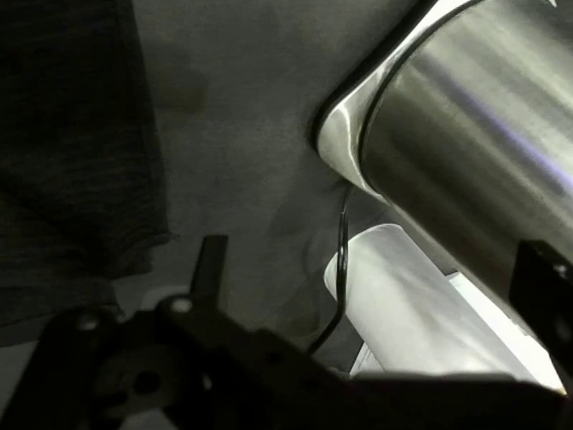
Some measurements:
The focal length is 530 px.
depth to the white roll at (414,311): 0.388 meters
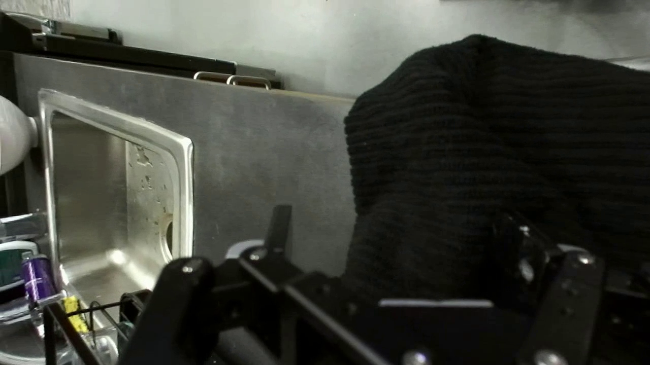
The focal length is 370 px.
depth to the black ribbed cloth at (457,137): 0.164 meters
